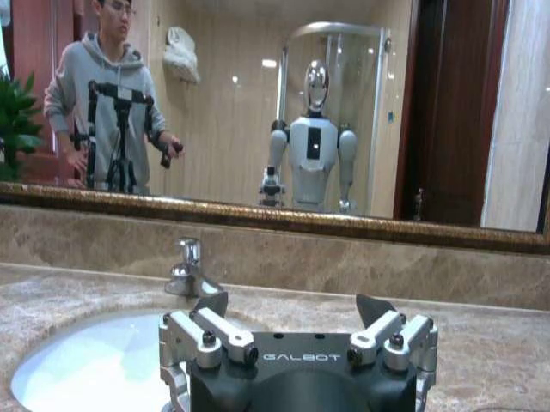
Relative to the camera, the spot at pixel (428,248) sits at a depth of 36.0 cm.
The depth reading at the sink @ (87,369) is 21.3 cm.
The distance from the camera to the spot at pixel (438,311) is 34.6 cm.
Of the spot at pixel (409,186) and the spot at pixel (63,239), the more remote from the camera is the spot at pixel (409,186).
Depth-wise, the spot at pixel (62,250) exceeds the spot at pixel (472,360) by 11.5 cm.
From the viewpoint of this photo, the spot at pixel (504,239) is 35.0 cm away.
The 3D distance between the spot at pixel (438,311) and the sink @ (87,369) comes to 36.5 cm.
